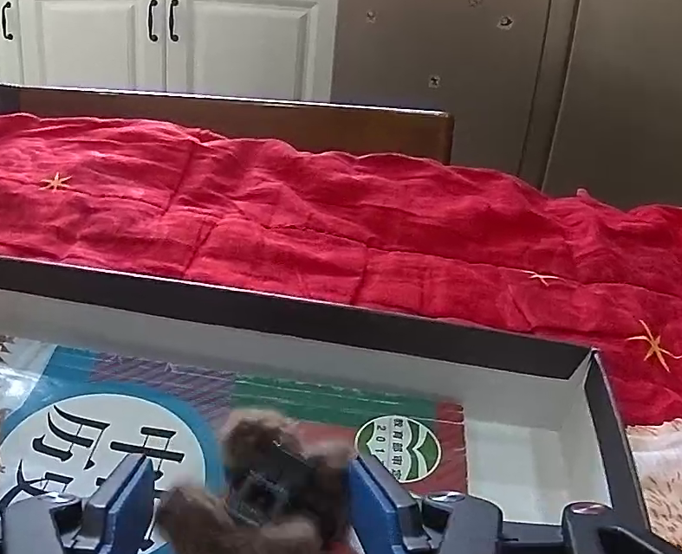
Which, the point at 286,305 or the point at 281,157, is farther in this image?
the point at 281,157

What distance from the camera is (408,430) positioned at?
220 millimetres

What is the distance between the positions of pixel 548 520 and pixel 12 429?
0.602ft

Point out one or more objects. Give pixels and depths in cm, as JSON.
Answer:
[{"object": "brown furry hair clip", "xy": [263, 529], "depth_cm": 15.1}, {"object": "shallow black-rimmed box", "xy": [224, 308], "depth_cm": 23.0}, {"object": "red quilt", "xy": [345, 217], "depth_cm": 36.9}]

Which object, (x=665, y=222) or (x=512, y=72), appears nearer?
(x=665, y=222)

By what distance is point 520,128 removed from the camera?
121.3 cm

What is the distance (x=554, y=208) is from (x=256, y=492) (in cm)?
31.2

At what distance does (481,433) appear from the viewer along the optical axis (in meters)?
0.222

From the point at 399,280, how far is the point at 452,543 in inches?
9.55

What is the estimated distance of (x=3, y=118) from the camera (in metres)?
0.433

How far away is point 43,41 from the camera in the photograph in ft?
5.159

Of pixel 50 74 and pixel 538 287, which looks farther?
pixel 50 74

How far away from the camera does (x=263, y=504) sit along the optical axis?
0.158 m

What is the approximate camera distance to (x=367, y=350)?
0.230 metres

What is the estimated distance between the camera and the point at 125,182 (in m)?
0.369

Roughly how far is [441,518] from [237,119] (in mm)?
494

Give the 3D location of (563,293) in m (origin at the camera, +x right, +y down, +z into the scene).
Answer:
(0.117, 0.007, 0.326)

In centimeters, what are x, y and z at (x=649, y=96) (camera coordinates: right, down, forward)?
(61.5, -35.6, 113.8)
